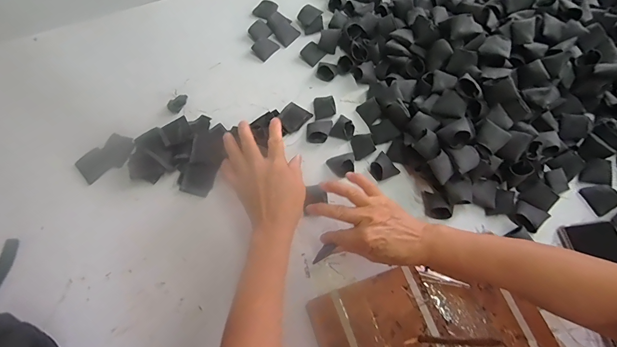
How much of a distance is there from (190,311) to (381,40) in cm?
54.0

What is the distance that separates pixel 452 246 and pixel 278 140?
9.41 inches

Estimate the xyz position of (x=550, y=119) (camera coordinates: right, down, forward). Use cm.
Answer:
(38.2, -8.5, 50.4)

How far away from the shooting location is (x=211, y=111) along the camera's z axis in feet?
1.94

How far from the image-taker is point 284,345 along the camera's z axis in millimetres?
432

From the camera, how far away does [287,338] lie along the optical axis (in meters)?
0.43

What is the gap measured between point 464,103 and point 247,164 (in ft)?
1.06

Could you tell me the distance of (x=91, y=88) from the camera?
63.8cm

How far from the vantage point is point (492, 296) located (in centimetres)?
42.4

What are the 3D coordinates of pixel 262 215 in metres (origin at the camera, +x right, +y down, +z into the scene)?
(-0.052, 0.048, 0.384)

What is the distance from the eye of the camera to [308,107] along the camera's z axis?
0.58 meters

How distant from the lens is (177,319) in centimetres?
45.4

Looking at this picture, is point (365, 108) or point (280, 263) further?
point (365, 108)

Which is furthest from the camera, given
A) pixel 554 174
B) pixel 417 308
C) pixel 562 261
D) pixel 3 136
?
pixel 3 136

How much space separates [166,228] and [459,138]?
1.466ft

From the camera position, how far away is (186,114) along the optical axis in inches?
23.16

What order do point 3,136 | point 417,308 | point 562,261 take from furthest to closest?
point 3,136 > point 417,308 > point 562,261

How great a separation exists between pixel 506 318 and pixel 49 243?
646mm

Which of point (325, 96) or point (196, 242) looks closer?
point (196, 242)

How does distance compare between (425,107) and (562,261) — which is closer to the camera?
(562,261)

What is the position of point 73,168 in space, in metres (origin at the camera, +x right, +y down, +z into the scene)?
(-0.384, -0.008, 0.558)

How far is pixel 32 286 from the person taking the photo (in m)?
0.48

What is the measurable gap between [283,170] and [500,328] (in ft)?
1.10
